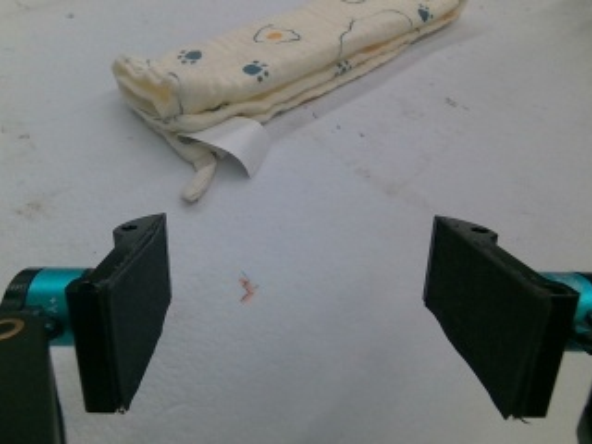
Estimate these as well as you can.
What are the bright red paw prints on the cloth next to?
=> The paw prints are blue, not red.
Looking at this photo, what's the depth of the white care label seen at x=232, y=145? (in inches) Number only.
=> 7.8
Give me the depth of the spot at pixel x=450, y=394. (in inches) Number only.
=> 5.8
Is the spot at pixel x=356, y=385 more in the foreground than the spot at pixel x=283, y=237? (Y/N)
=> Y
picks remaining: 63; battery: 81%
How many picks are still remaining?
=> 63 picks
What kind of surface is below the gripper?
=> It is a pale, whitish surface with some stains and scuff marks.
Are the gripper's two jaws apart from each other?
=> Yes, there is a wide open gap between the two jaws.
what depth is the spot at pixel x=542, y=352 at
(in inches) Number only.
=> 2.8
